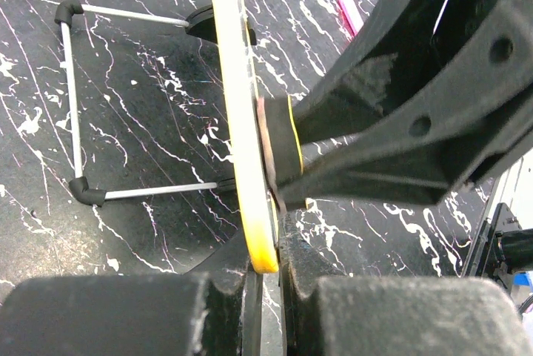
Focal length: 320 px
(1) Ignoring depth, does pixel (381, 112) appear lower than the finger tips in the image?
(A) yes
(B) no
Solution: B
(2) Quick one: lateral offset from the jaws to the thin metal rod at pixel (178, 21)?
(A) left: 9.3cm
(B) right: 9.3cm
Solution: A
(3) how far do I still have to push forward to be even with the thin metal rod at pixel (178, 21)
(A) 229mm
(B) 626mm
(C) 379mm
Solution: A
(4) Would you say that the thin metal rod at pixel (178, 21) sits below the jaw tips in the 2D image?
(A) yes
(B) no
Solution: B
